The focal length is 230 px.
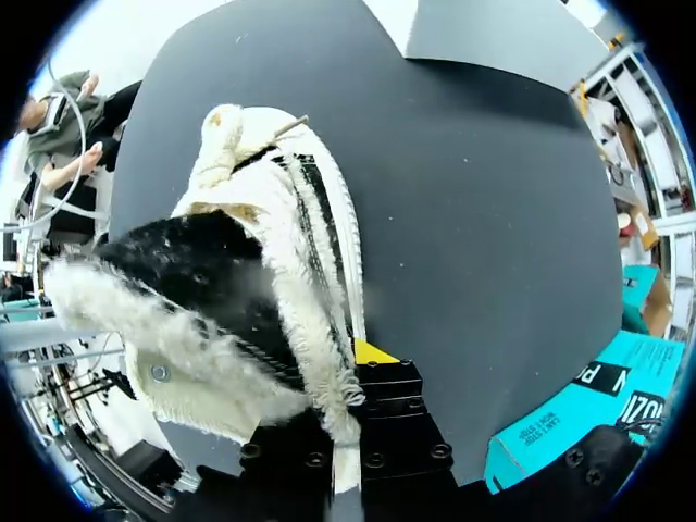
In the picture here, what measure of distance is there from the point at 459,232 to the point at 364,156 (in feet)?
0.29

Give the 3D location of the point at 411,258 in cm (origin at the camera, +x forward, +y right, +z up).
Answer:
(15.4, 4.2, 0.0)

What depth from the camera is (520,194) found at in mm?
153

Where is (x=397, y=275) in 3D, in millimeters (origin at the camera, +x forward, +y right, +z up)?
(153, 32, -11)

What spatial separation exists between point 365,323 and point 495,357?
115 millimetres

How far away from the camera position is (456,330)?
15.1 centimetres

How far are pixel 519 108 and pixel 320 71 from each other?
0.693ft

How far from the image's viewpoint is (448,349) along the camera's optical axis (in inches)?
5.92

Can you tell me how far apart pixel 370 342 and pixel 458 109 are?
0.21 m

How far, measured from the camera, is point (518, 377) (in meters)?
0.15

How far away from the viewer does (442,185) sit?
155 mm

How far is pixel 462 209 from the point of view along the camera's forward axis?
154 mm

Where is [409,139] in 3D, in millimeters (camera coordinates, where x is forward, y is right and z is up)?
(156, 46, 92)

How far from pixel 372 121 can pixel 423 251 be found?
108mm

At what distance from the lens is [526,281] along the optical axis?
0.15m

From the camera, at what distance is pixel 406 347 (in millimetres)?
151

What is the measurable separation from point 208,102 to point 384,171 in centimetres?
19.7

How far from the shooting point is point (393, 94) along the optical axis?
0.518 ft
